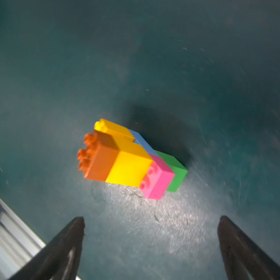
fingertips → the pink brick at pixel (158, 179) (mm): 59
